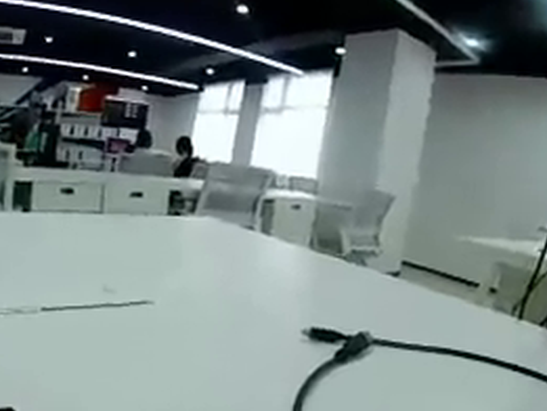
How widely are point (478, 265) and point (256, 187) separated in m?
3.22

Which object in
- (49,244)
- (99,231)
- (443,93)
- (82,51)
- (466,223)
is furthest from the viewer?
(82,51)

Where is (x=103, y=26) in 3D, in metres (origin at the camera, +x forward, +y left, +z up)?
(5.611, 2.423, 2.596)

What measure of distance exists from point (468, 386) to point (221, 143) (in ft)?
22.41

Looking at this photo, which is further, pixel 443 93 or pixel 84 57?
pixel 84 57

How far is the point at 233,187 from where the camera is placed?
108.13 inches

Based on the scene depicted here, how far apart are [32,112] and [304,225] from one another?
4617mm

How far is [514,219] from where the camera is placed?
4.44 meters

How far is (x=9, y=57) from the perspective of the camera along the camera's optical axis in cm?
578.7

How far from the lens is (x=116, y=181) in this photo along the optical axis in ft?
8.03

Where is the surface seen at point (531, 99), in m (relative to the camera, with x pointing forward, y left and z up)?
(4.397, -2.920, 1.324)

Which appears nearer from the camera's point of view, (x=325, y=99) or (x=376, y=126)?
(x=376, y=126)

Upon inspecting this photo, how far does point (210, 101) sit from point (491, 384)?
6906mm

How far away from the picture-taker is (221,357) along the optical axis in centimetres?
33.8

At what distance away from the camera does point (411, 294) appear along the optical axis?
65.3 cm

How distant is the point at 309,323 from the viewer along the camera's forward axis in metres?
0.45

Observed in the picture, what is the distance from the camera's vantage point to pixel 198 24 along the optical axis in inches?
217.73

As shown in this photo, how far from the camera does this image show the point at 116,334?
1.154 feet

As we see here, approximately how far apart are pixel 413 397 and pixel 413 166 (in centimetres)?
465.2

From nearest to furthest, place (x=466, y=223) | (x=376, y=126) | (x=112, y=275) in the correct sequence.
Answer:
(x=112, y=275) → (x=376, y=126) → (x=466, y=223)

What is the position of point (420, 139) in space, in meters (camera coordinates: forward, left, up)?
(4.705, -1.611, 0.764)

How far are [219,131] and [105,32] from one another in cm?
240.6

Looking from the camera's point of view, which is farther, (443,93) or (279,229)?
(443,93)
